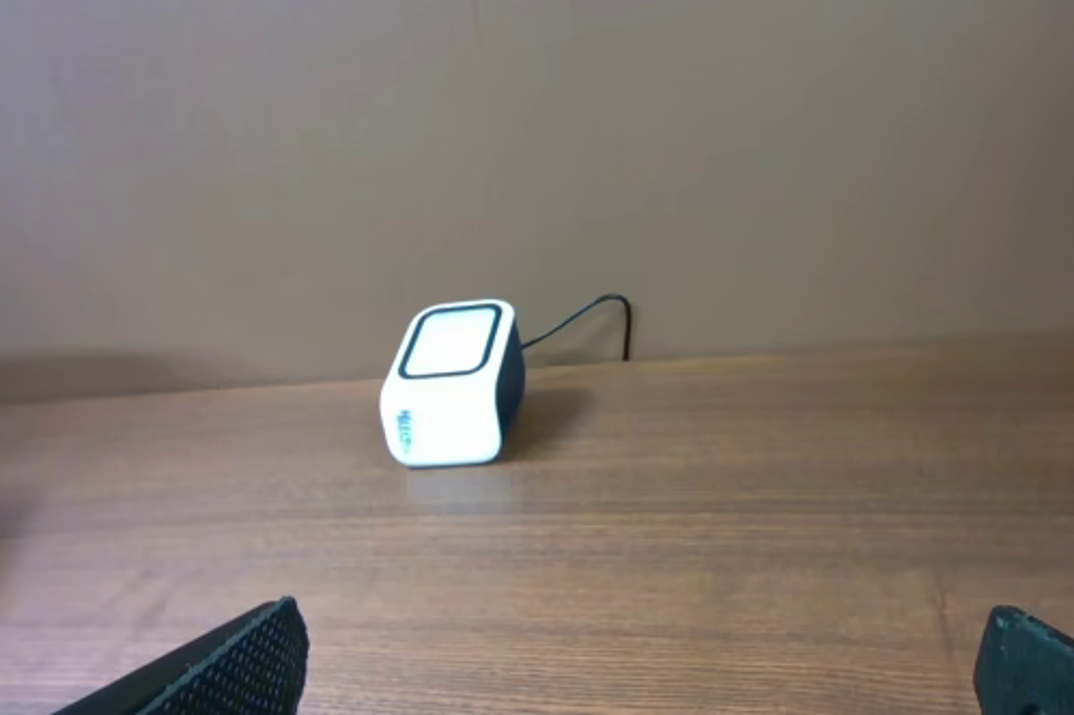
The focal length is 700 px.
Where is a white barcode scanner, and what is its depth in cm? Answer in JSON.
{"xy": [455, 384], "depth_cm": 50.0}
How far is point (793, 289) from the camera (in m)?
0.601
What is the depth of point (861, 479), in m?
0.433
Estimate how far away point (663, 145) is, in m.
0.561
